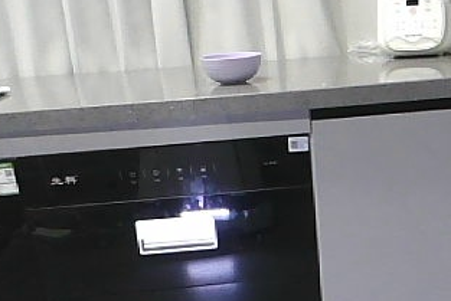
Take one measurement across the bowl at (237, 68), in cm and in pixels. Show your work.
Actual span ≈ 11.5 cm
Edge pixels: (203, 68), (258, 68)
Span in the image = 258 − 203 = 55 px
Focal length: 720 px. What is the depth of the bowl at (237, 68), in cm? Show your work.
Depth = focal length × actual span / span in the image = 720 × 11.5 / 55 = 150.5 cm
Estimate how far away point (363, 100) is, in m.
1.420
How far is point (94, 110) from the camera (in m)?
1.388
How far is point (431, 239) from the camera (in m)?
1.552
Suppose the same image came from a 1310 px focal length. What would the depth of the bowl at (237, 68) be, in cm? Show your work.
Depth = focal length × actual span / span in the image = 1310 × 11.5 / 55 = 273.9 cm
